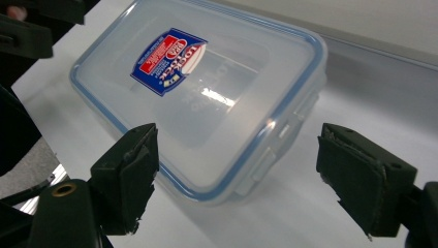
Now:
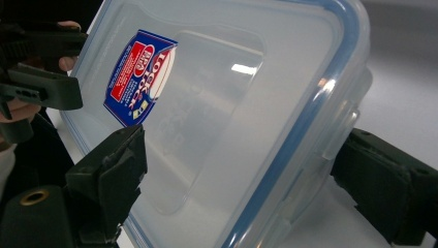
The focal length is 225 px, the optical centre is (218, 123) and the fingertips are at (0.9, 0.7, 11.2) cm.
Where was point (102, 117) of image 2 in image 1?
[129, 85]
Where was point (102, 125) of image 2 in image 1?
[127, 90]
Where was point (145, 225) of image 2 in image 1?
[168, 160]
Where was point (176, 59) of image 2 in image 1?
[204, 52]
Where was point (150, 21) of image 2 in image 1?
[182, 24]
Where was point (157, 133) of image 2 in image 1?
[187, 97]
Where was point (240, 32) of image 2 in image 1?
[253, 44]
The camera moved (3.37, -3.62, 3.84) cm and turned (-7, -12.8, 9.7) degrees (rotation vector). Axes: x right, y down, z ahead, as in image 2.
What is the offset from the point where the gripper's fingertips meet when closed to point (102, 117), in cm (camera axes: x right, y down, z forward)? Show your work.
Match in image 1: (129, 85)
Lens distortion: small
Corrected for the turn = (129, 85) rotated by (7, 12.8, -9.7) degrees = (175, 70)
Parallax in x = 175 - 102 = 73 px
Pixels from centre = 175 - 218 = -43 px
Depth = (focal length * move right - pixels from centre * move ahead) / parallax = (225 * 3.37 - (-43) * 3.84) / 73 = (758.25 - (-165.12)) / 73 = 923.37 / 73 = 12.6 cm
Right of the camera = (x - centre x) * depth / focal length = (102 - 218) * 12.6 / 225 = -6.5 cm
Down from the camera = (y - centre y) * depth / focal length = (117 - 123) * 12.6 / 225 = -0.3 cm
From the fingertips = (right, down, depth) - fingertips = (-6.5, -0.3, 12.6) - (0.9, 0.7, 11.2) = (-7.4, -1.0, 1.4) cm
Between the fingers? no
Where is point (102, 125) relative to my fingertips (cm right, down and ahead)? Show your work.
Match in image 1: (127, 90)
Lens distortion: small
Corrected for the turn = (127, 90) rotated by (7, 12.8, -9.7) degrees = (174, 76)
Parallax in x = 174 - 102 = 72 px
Pixels from centre = 174 - 218 = -44 px
Depth = (focal length * move right - pixels from centre * move ahead) / parallax = (225 * 3.37 - (-44) * 3.84) / 72 = (758.25 - (-168.96)) / 72 = 927.21 / 72 = 12.9 cm
Right of the camera = (x - centre x) * depth / focal length = (102 - 218) * 12.9 / 225 = -6.7 cm
Down from the camera = (y - centre y) * depth / focal length = (125 - 123) * 12.9 / 225 = 0.1 cm
From the fingertips = (right, down, depth) - fingertips = (-6.7, 0.1, 12.9) - (0.9, 0.7, 11.2) = (-7.6, -0.6, 1.7) cm
Between the fingers? no
